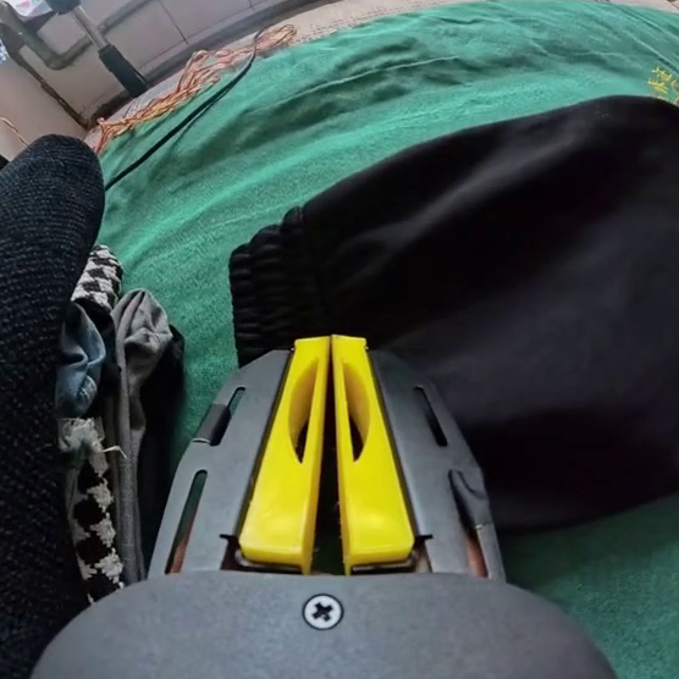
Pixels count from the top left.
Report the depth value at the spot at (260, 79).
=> 487 mm
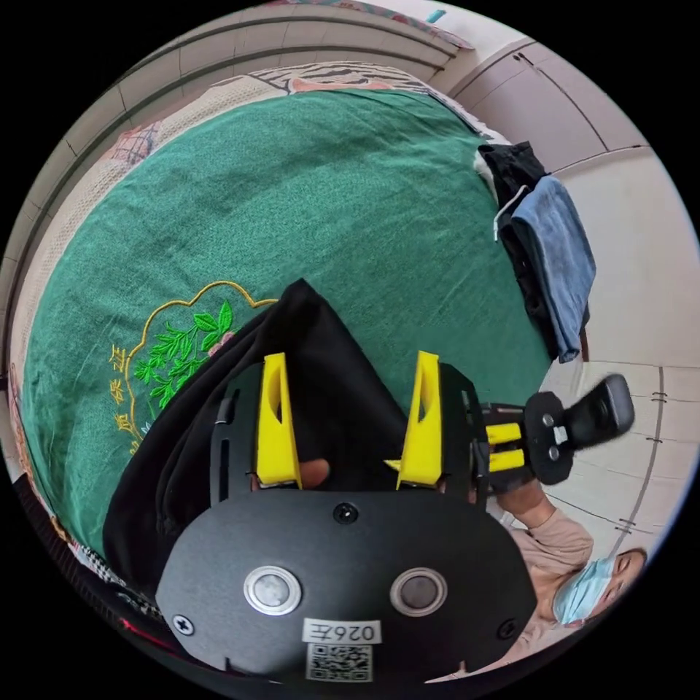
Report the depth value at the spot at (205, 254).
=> 209 mm
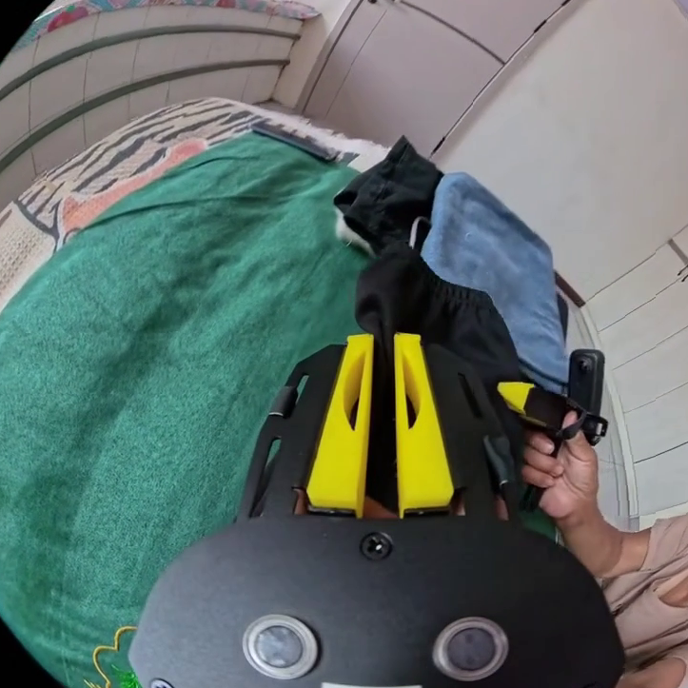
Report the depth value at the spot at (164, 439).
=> 235 mm
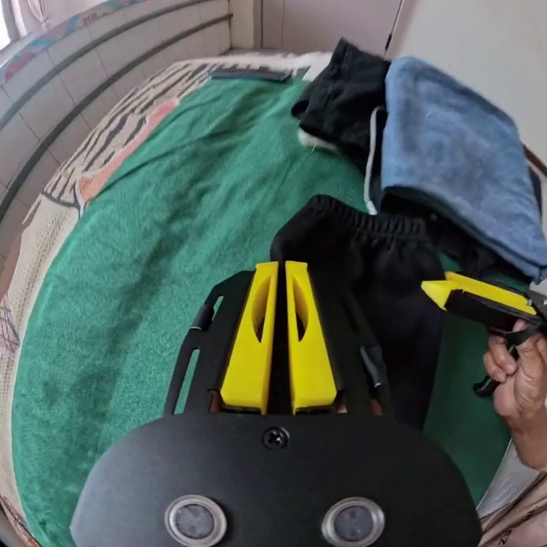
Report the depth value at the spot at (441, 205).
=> 255 mm
